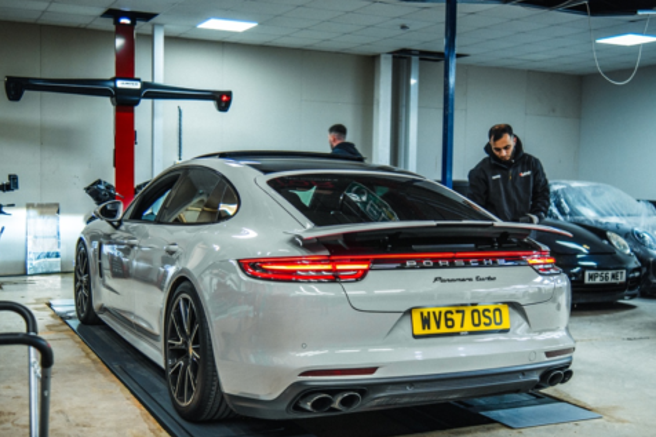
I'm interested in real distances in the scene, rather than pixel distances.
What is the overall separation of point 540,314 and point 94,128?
29.3ft

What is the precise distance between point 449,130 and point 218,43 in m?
6.22

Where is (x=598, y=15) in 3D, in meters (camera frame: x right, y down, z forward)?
(3.65, -2.73, 9.78)

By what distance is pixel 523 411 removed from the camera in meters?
3.63

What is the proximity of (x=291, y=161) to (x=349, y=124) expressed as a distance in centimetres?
928

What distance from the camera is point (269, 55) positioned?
12.1 m

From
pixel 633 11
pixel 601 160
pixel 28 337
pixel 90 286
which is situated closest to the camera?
pixel 28 337

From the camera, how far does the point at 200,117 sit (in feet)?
37.4

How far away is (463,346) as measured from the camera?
2.81 meters

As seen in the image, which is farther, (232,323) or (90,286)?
(90,286)

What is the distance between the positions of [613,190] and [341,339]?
7.07 m

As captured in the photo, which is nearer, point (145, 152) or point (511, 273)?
point (511, 273)

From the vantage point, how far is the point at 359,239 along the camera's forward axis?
9.07ft

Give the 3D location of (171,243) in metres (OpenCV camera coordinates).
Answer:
(-0.76, 0.12, 3.44)

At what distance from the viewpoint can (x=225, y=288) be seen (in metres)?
2.83

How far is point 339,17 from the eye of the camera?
32.3 feet

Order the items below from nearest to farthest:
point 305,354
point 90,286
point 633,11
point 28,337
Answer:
point 28,337, point 305,354, point 90,286, point 633,11

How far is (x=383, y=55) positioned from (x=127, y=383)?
9745 mm

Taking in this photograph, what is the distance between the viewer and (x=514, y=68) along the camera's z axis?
47.4 feet

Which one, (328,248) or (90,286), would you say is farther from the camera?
(90,286)

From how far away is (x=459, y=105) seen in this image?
13.9m

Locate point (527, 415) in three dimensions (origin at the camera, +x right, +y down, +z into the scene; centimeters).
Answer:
(99, 98, 356)

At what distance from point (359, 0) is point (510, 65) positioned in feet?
20.0
